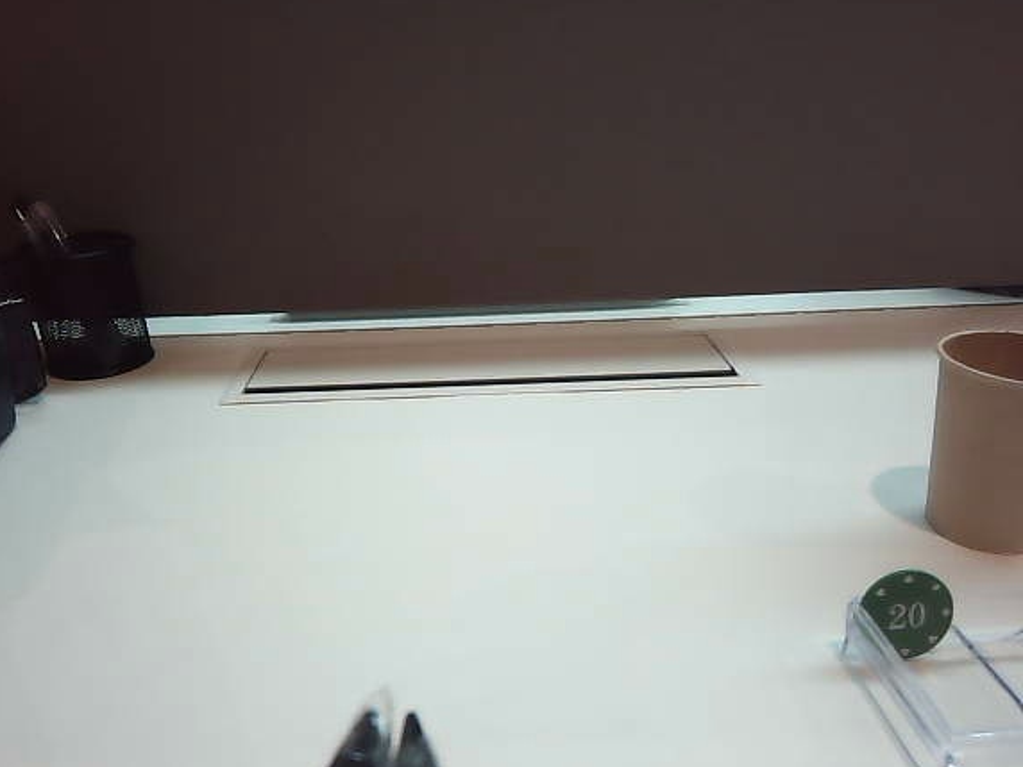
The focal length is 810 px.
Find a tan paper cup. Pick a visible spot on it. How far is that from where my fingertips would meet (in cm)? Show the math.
Where the fingertips would meet: pixel (386, 745), depth: about 9.5 cm
Tan paper cup: pixel (977, 444), depth: about 37.9 cm
Forward = object depth - fingertip depth = 37.9 - 9.5 = 28.4 cm
Right of the fingertips: about 24.6 cm
Down from the fingertips: about -2.7 cm
Straight-line distance = sqrt(forward^2 + right^2 + down^2) = sqrt(28.4^2 + 24.6^2 + (-2.7)^2) = 37.7 cm
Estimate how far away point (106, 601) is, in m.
0.387
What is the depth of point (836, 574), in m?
0.385
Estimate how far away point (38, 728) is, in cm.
31.6
